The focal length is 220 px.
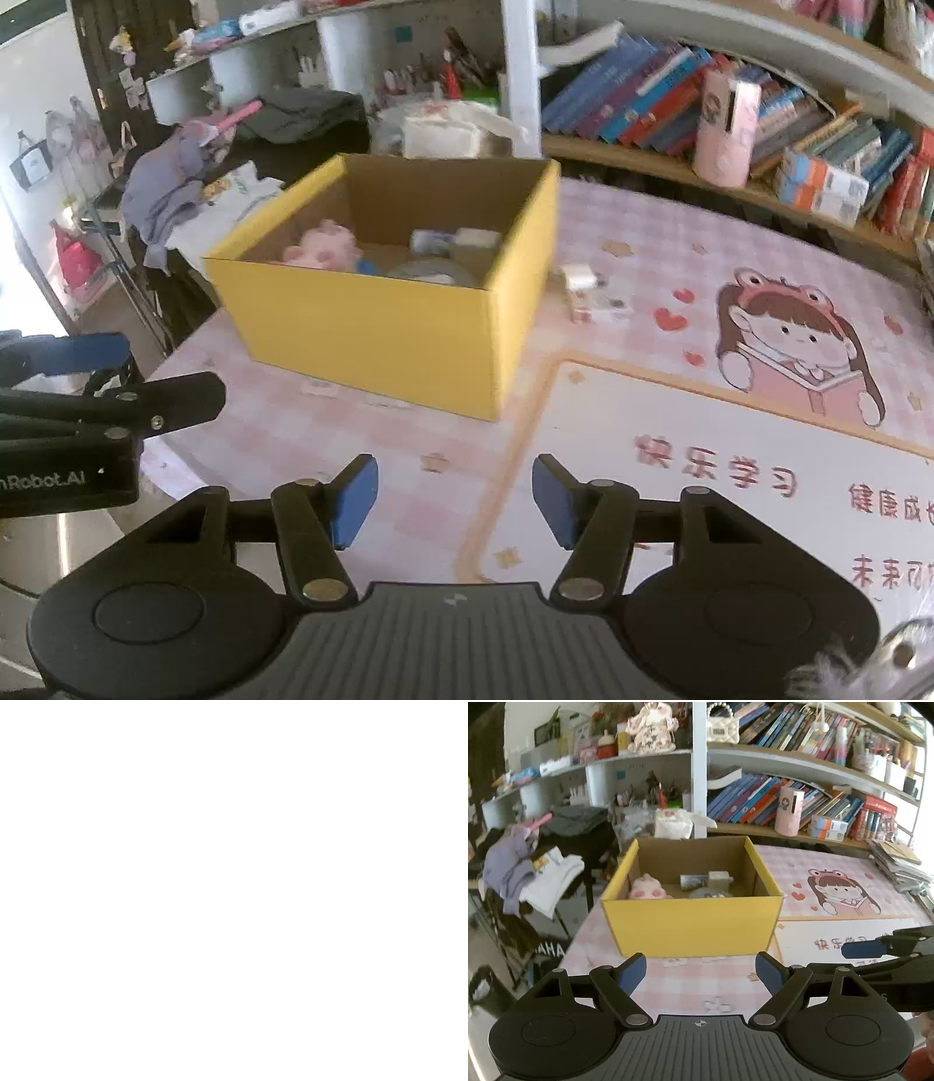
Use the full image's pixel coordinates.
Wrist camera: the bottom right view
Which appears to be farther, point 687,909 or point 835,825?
point 835,825

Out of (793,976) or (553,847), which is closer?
(793,976)

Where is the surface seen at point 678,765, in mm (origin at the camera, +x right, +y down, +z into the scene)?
(-103, -594, 799)

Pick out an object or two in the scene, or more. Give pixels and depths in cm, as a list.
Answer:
- tissue pack [673, 825]: 52.1 cm
- pink plush toy [647, 889]: 36.3 cm
- pink cylinder holder [789, 811]: 62.7 cm
- yellow cardboard box [692, 926]: 29.6 cm
- small dark tin [693, 880]: 46.4 cm

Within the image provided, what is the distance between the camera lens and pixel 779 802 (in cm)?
64.4

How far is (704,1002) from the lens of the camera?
27.9 cm

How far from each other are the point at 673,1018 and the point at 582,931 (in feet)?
1.284

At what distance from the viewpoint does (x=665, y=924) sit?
0.291 metres

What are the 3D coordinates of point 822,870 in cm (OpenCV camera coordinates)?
(37.0, -10.3, 58.9)

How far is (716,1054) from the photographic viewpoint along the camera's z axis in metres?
0.046

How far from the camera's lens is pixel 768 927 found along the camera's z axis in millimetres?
307

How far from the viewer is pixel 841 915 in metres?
0.422

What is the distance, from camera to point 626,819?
0.635 metres

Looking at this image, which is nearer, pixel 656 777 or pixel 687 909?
pixel 687 909

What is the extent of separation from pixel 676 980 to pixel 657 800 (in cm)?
74.6

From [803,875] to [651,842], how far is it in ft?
1.339

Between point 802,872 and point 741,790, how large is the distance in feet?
1.187

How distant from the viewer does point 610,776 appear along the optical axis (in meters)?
0.795
